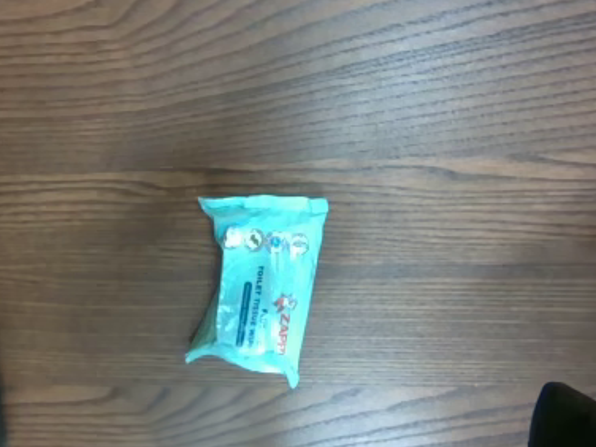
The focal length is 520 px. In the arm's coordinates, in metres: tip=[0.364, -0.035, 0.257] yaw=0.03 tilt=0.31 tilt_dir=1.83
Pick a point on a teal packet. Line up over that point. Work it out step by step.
Teal packet: pixel (268, 227)
Going straight down, the gripper lands at: (278, 221)
Error right in the picture: about -0.006 m
Error up in the picture: about -0.004 m
Picture right, in the arm's axes = (cos(yaw), sin(yaw)) = (cos(0.03), sin(0.03)) = (1.000, 0.030)
Picture up, in the arm's axes = (-sin(yaw), cos(yaw)) = (-0.030, 1.000)
Move = error right * picture right + error up * picture up = -0.006 * (1.000, 0.030) + (-0.004) * (-0.030, 1.000) = (-0.006, -0.004) m
Target = tip + move = (0.364, -0.035) + (-0.006, -0.004) = (0.358, -0.039) m
Length of the move = sqrt((-0.006)^2 + (-0.004)^2) = 0.007 m
Already lined up (within 0.02 m)? 0.007 < 0.02, so yes
